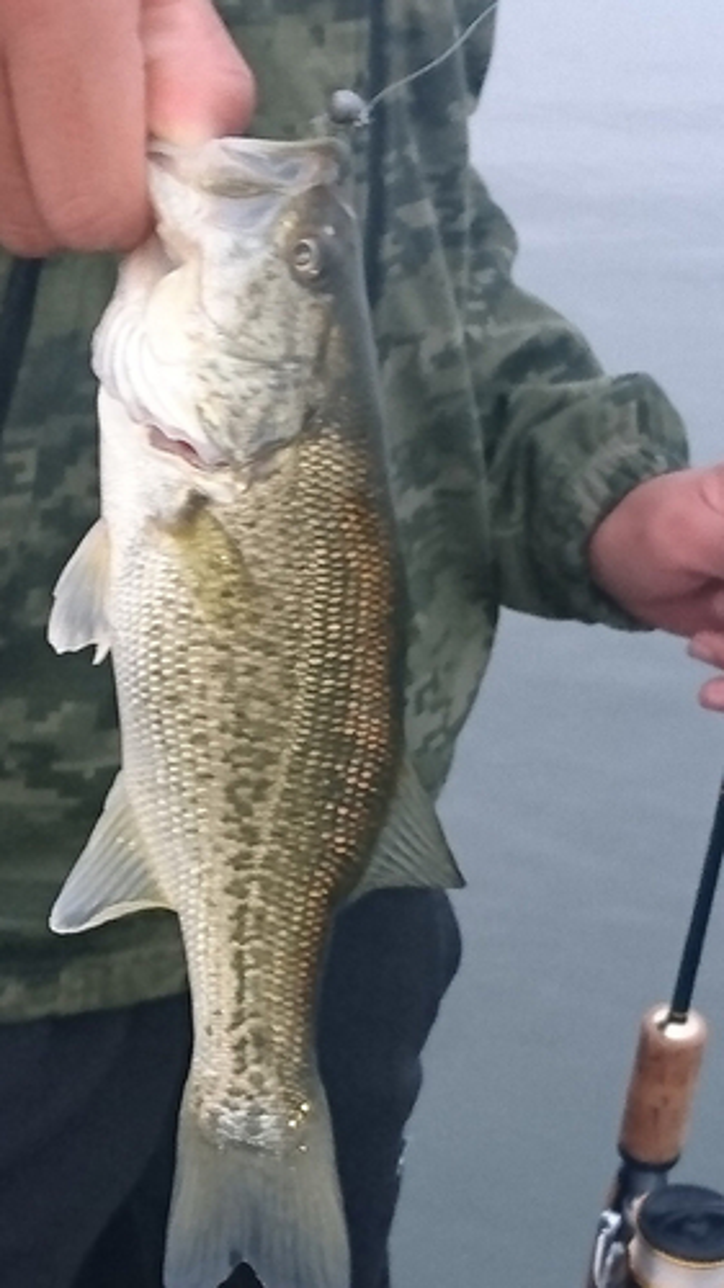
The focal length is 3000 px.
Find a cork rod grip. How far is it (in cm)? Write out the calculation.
Position in the image: (663, 1088)
Edges: (645, 1165), (668, 1008)
Span in pixels = sqrt((668 - 645)^2 + (1165 - 1008)^2) = 159 px
True span: about 7.5 cm
Depth = focal length * true span / span in pixels = 3000 * 7.5 / 159 = 141.5 cm
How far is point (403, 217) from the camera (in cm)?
123.0
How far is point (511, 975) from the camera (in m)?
1.854
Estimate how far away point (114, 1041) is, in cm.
120.7
